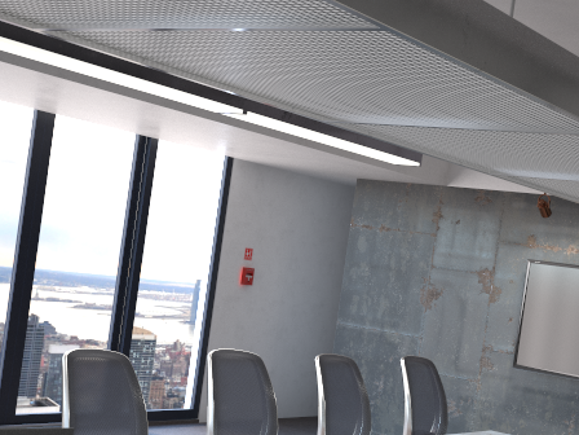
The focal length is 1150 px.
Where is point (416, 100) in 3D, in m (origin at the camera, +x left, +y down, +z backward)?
(-0.46, -0.42, -4.17)

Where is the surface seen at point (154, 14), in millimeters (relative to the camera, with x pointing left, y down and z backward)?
(381, -571, -3296)

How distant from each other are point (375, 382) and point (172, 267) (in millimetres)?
2204

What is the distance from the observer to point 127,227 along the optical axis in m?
10.1

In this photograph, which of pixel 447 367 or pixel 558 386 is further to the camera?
pixel 447 367

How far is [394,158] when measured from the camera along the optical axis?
7.82 meters

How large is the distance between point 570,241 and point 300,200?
10.4ft

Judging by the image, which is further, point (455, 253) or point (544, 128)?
point (455, 253)

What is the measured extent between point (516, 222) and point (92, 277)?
3736 mm

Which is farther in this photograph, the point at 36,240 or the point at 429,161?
the point at 429,161

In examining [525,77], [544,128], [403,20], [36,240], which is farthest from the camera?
[36,240]

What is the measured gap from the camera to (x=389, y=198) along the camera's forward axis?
10.9 m

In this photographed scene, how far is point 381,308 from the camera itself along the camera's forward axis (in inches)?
427

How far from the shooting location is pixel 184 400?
35.4 feet

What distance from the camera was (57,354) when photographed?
9570mm

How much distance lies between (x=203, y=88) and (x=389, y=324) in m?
5.07

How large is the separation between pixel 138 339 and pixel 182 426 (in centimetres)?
98

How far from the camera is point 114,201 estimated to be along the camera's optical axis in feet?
32.6

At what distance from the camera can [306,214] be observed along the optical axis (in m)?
12.0

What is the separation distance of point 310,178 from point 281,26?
8.94 metres

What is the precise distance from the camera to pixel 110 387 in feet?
16.5

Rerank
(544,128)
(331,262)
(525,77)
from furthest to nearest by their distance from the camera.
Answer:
1. (331,262)
2. (544,128)
3. (525,77)

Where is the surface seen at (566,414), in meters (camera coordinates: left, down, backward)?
(-2.37, 1.68, -9.64)
